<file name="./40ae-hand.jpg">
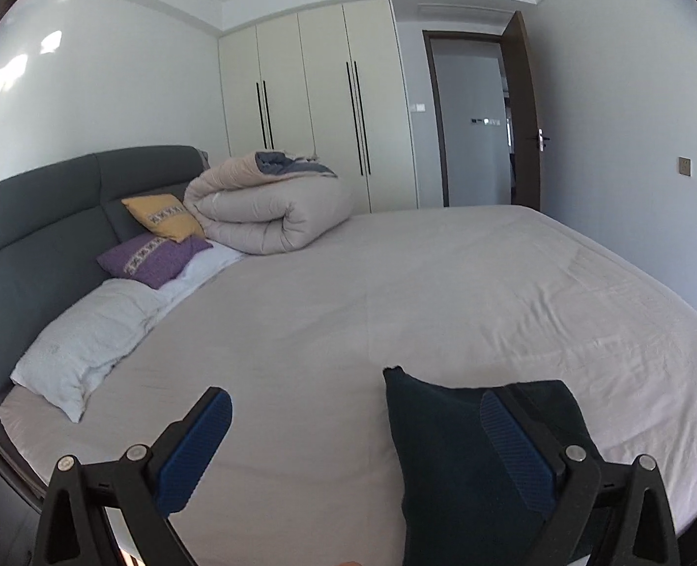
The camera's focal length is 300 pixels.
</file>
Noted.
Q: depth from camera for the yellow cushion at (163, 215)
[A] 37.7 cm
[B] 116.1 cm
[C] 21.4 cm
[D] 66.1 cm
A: B
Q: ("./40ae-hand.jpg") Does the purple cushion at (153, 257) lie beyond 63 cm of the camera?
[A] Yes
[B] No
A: A
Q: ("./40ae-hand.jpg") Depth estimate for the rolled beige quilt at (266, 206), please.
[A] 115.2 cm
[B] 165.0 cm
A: A
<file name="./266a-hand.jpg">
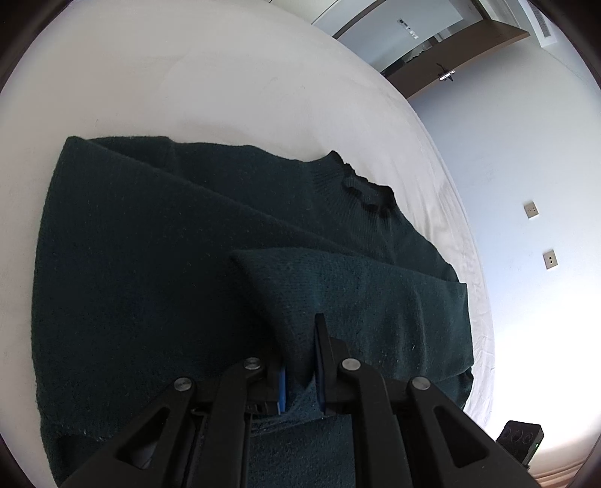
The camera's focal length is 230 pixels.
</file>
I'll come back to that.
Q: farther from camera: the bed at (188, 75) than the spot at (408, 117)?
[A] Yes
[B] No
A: B
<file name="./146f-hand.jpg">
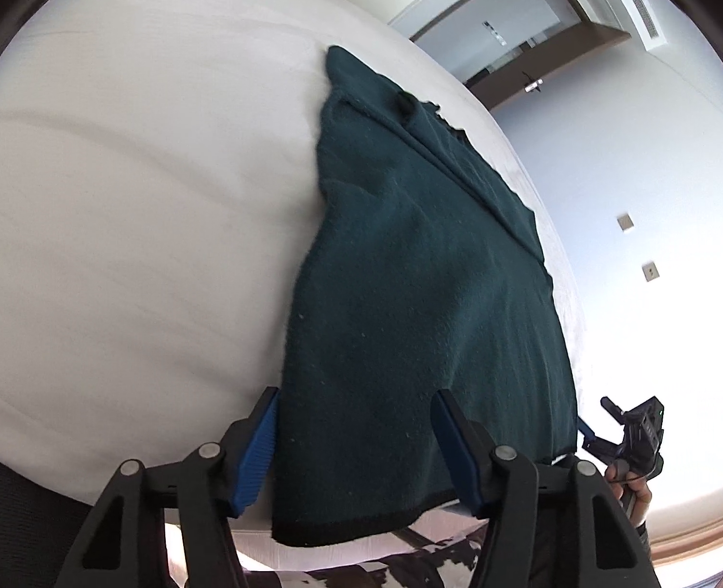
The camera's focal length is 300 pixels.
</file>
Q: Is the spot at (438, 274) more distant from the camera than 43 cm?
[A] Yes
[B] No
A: B
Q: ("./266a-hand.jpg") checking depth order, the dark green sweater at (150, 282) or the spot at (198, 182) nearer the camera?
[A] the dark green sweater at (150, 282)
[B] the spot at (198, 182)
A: A
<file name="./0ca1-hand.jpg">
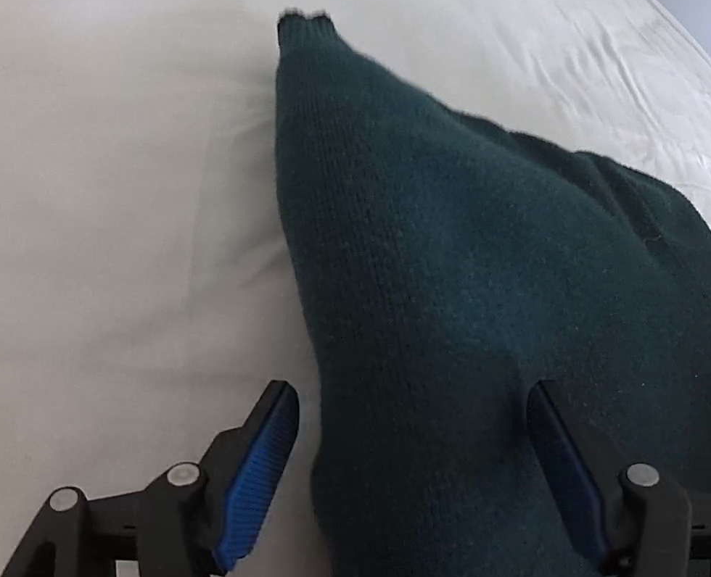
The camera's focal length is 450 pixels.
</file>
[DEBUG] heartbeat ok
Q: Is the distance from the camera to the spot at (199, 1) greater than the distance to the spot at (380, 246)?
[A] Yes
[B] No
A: A
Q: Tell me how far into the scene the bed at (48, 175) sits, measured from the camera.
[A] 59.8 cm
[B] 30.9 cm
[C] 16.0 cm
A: C
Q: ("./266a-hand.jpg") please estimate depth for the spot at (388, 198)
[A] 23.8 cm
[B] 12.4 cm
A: A
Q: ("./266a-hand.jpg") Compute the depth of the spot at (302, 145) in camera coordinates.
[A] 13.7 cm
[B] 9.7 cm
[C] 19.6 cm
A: C
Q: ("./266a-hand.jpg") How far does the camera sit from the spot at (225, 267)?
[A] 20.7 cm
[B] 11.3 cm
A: B
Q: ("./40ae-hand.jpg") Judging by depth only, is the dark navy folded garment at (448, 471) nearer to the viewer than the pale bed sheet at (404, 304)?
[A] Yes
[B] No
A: A
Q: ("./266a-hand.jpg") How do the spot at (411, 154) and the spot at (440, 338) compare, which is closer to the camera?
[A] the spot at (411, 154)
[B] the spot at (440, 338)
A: B
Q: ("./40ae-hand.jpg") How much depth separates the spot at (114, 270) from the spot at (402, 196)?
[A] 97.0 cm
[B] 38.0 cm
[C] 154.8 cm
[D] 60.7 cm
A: C
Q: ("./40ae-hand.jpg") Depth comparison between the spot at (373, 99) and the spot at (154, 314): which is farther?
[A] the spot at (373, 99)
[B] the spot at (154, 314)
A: A
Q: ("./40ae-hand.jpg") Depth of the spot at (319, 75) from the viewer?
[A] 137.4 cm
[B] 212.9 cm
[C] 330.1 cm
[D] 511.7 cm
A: B
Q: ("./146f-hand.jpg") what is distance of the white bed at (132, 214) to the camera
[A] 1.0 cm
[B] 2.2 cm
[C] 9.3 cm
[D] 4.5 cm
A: C
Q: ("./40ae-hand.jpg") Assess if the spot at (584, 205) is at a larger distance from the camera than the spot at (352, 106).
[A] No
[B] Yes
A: A
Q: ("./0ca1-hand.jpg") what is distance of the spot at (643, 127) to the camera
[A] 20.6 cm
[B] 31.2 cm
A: B
